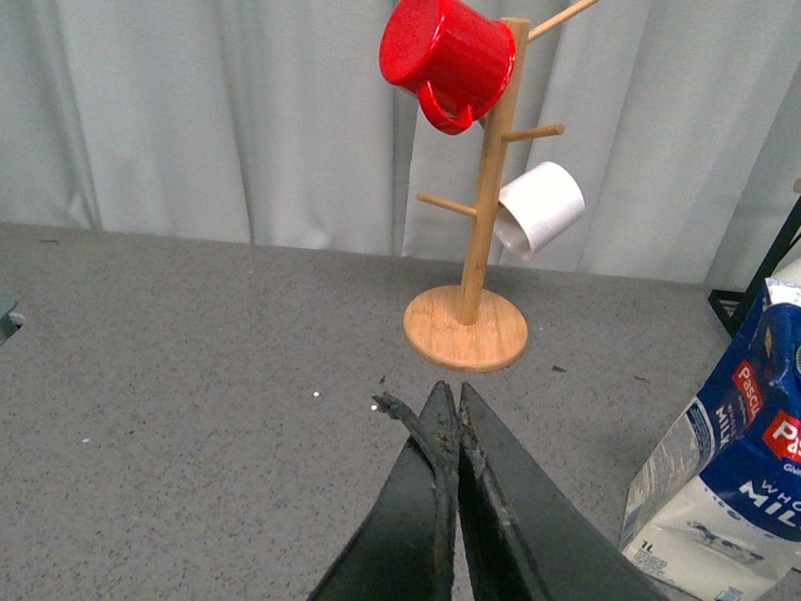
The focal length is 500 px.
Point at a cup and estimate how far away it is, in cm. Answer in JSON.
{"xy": [543, 200], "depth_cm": 44.0}
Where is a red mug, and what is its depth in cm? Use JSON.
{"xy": [452, 55], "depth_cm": 32.5}
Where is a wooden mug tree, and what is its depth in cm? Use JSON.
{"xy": [466, 328], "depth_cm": 51.8}
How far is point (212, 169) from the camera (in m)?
0.60
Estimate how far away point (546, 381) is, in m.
0.48
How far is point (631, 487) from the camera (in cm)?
38.1
